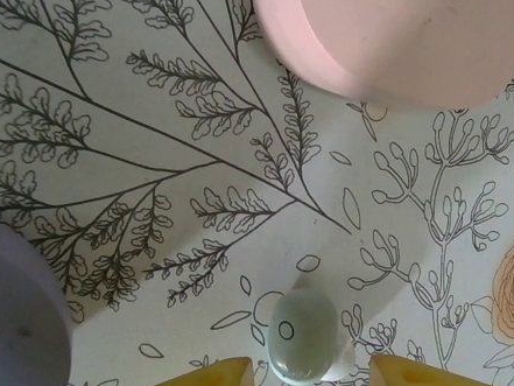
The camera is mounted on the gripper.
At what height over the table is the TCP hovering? About 18 millimetres
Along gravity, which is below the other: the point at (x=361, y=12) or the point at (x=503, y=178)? The point at (x=503, y=178)
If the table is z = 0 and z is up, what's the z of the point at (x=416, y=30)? About 27 millimetres
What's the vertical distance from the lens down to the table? About 92 millimetres
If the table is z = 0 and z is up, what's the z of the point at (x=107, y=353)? About 0 millimetres
